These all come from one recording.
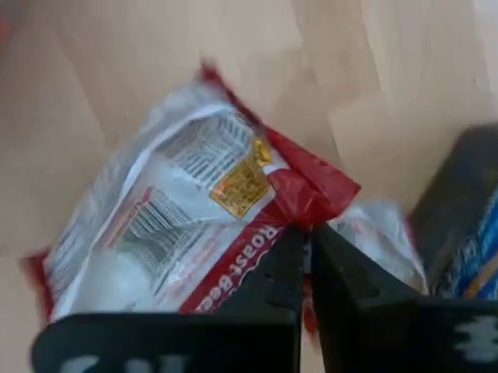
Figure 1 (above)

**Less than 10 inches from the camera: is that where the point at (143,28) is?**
Yes.

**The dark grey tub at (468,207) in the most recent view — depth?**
8.5 inches.

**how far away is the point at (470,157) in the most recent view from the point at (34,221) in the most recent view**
11.6 inches.

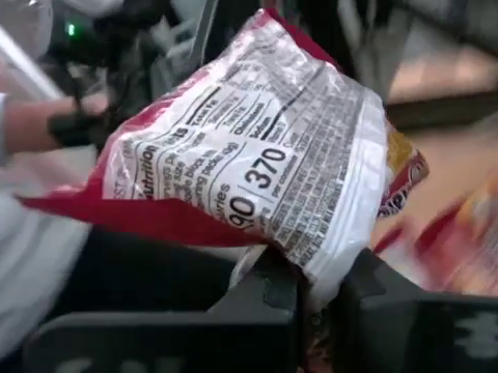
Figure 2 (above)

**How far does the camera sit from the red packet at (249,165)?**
3.2 inches.

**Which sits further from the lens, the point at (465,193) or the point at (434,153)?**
The point at (434,153).

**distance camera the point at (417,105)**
17.0 inches.

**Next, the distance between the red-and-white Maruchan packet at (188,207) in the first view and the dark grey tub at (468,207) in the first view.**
7.8 inches.

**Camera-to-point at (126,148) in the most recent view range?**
3.5 inches.

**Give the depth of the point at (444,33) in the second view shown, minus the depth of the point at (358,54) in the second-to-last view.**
3.6 inches.

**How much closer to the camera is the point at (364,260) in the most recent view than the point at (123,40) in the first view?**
4.9 inches.

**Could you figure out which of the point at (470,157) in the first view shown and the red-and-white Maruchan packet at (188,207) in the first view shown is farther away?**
The point at (470,157) in the first view shown.

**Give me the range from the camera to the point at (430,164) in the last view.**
14.6 inches.

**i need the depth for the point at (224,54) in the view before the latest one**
8.3 inches.

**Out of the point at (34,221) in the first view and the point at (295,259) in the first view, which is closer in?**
The point at (295,259) in the first view.

